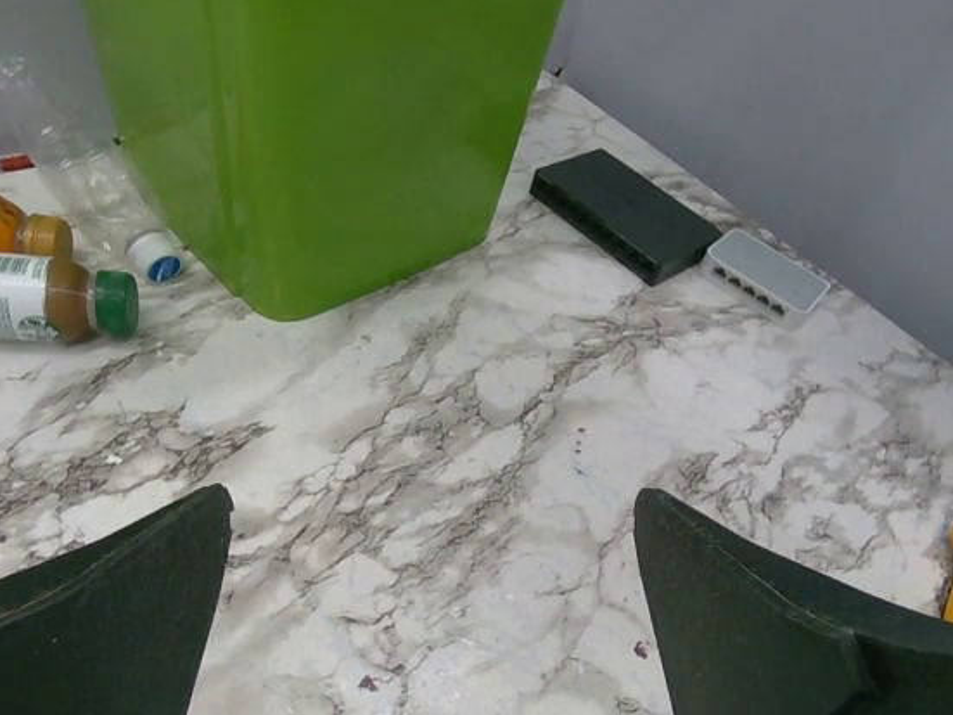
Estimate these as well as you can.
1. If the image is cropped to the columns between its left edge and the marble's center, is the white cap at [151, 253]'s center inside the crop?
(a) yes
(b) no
a
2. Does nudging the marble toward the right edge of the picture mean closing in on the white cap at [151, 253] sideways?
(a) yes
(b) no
b
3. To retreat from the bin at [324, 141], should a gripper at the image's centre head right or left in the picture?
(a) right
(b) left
a
